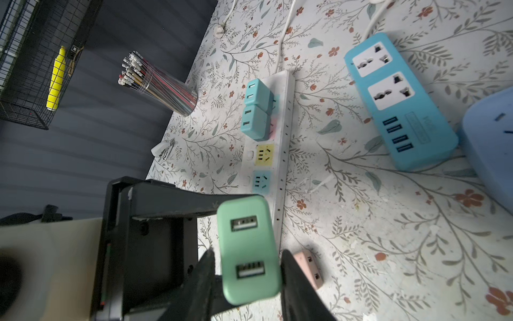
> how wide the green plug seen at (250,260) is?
2.5cm.
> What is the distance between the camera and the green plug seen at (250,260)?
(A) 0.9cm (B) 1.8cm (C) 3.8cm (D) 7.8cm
D
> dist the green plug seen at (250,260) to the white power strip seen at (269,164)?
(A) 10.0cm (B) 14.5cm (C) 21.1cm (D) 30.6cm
C
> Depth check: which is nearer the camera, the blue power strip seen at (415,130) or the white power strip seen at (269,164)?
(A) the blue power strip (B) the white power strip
A
